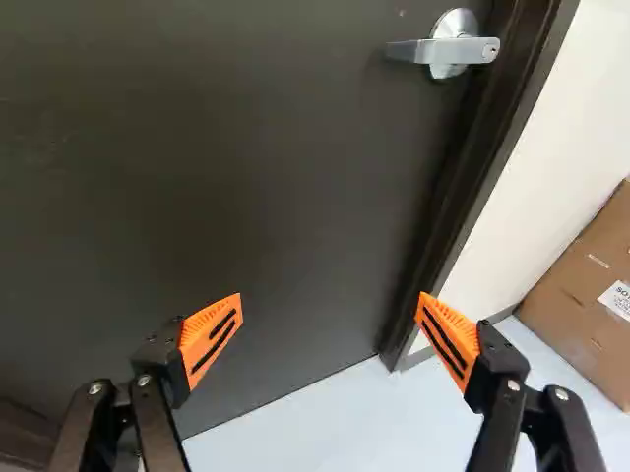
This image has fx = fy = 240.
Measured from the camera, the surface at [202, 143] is 0.288m away.
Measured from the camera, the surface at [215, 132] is 0.286m away.
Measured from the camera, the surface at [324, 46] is 0.274m away.
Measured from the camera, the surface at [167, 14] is 0.213m away.
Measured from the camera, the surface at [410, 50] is 0.268m away.
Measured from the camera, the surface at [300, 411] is 0.779m away.
